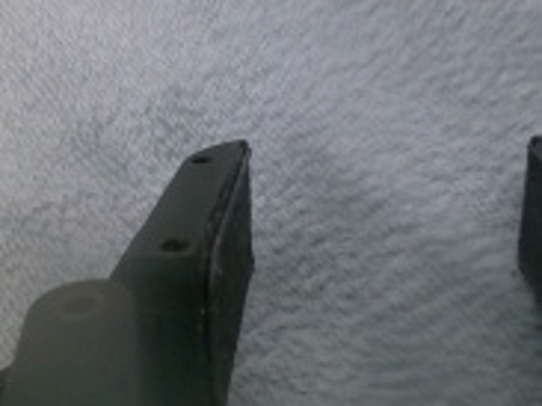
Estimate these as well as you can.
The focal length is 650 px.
Q: Checking: how far is the point at (x=87, y=173) from my camera right now? Reply in plain English.
A: 16.6 centimeters.
Q: Checking: how far is the point at (x=176, y=351) from my camera right now? Reply in plain English.
A: 7.8 centimeters.
Q: Checking: how far is the point at (x=469, y=117) from my camera right now? Reply in plain English.
A: 14.1 centimeters.
Q: Checking: how far is the point at (x=425, y=294) from my camera right now? Reply in plain English.
A: 11.5 centimeters.
Q: Checking: how far is the point at (x=416, y=167) from my camera right now? Reply in plain English.
A: 13.8 centimeters.
Q: Checking: how far is the point at (x=484, y=191) from my camera right now? Reply in plain English.
A: 11.9 centimeters.
Q: Depth of the point at (x=193, y=117) from the viewer? Reply in plain English.
A: 16.3 centimeters or so.
Q: Calculate the distance from the point at (x=469, y=117) to the point at (x=425, y=294). Reply in plain English.
A: My estimate is 4.8 centimeters.
